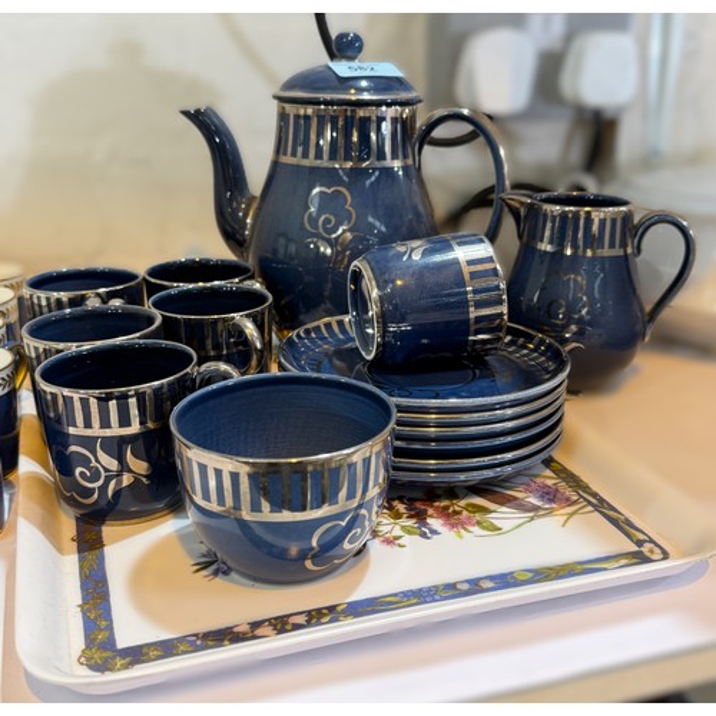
Taking depth into account, the stacked saucer at [453, 403] and the coffee pot lid at [348, 80] are 21.4 cm apart.
Width-wise, the blue glazed ceramic cup at [285, 471] comes in at 9.4 cm.
In this image, the depth of the coffee pot lid is roughly 71.2 cm.
The blue glazed ceramic cup at [285, 471] has a depth from the camera of 52.8 cm.
Between the coffee pot at [334, 179] and the stacked saucer at [453, 403], the lens is nearest to the stacked saucer.
By real-world size, the winner out of the stacked saucer at [453, 403] and the coffee pot lid is the stacked saucer.
